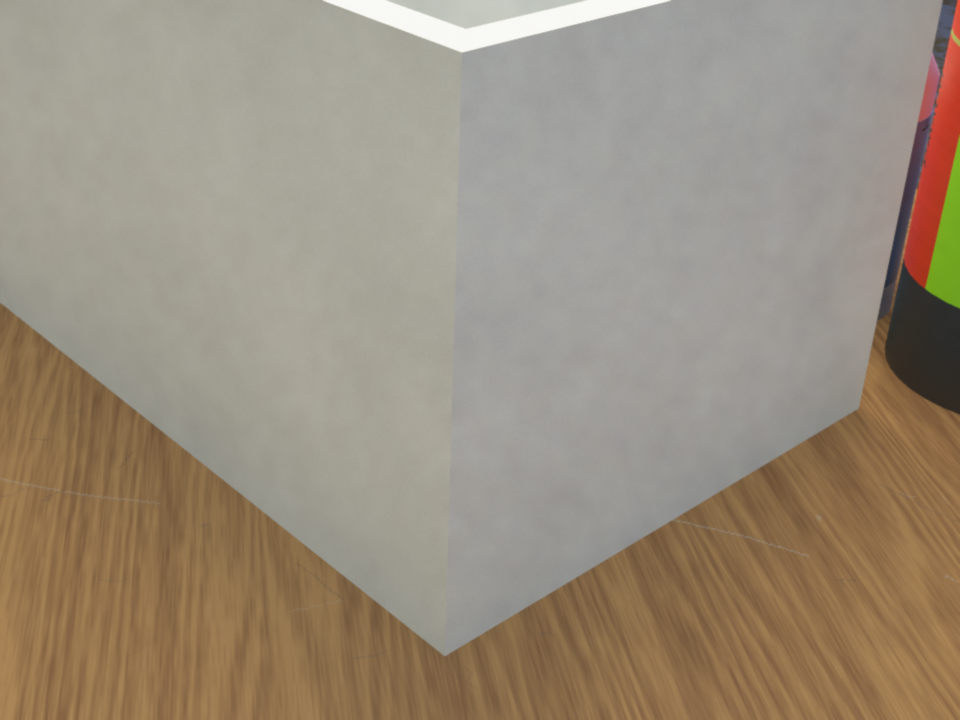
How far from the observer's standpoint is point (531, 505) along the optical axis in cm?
37.5

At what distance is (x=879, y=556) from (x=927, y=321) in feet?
0.363

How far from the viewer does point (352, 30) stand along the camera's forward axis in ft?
1.034

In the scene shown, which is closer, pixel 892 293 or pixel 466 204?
pixel 466 204

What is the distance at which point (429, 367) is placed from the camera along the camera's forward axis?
0.336 m

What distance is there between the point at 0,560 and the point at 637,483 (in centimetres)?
19.1

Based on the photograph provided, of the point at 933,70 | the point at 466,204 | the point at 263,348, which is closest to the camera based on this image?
the point at 466,204

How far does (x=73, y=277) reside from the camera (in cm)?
48.0

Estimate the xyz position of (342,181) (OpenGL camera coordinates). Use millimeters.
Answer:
(-34, 44, -338)

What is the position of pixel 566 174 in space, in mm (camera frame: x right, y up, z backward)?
(21, 45, -329)

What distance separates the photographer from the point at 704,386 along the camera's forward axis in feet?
1.356

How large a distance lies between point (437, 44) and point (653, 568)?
0.610 ft

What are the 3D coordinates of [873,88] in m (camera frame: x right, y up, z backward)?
(0.119, 0.082, -0.412)

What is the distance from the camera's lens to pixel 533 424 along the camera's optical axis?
14.19 inches

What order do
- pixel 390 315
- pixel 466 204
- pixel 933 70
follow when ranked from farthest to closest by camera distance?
pixel 933 70, pixel 390 315, pixel 466 204

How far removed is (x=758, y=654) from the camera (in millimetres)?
380

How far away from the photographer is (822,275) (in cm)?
43.7

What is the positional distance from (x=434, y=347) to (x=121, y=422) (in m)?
0.180

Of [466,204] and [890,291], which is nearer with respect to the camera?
[466,204]

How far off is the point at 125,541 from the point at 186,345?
0.209ft

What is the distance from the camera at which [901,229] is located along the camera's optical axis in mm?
536

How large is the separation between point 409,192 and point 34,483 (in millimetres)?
190
